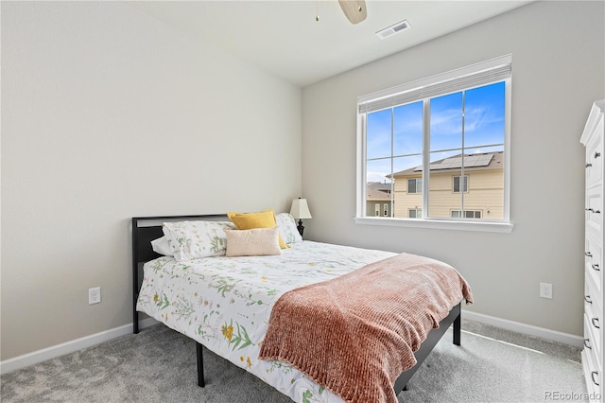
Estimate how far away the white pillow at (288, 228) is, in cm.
318.0
